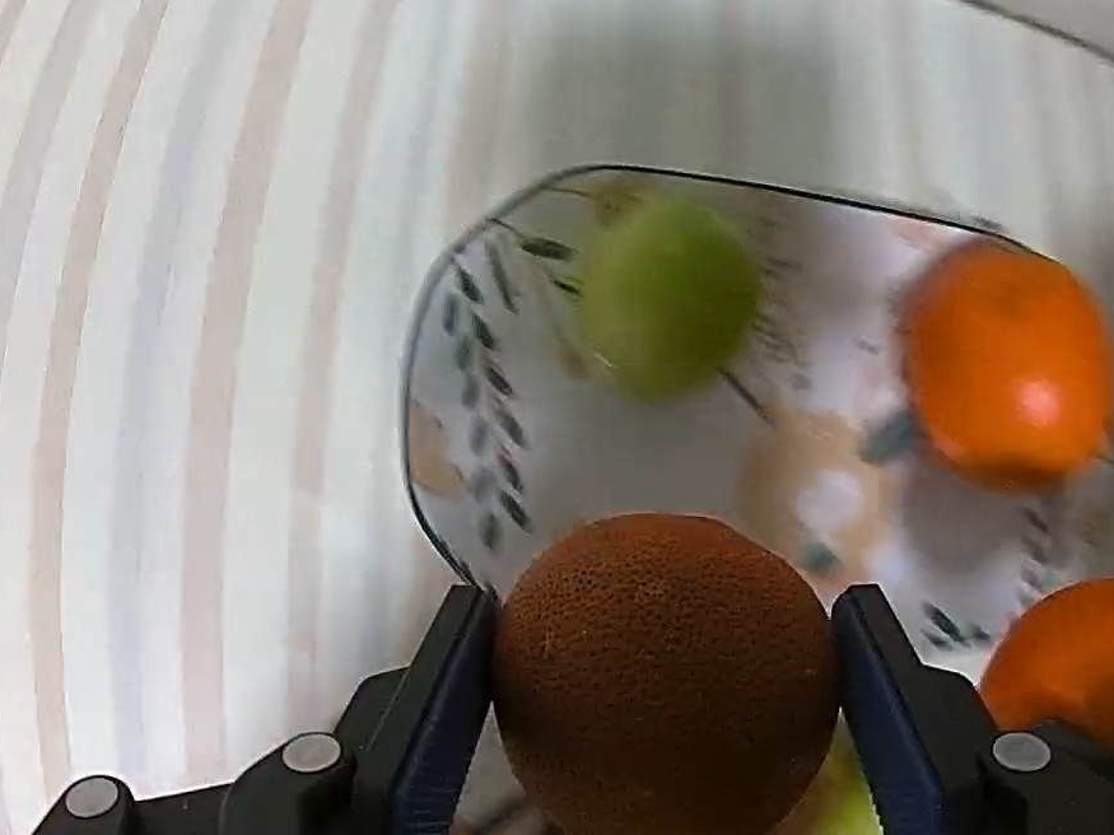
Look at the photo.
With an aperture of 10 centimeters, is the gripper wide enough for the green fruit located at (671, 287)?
yes
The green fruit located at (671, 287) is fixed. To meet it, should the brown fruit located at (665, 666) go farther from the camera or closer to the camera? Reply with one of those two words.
farther
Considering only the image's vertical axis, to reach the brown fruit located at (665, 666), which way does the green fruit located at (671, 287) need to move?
down
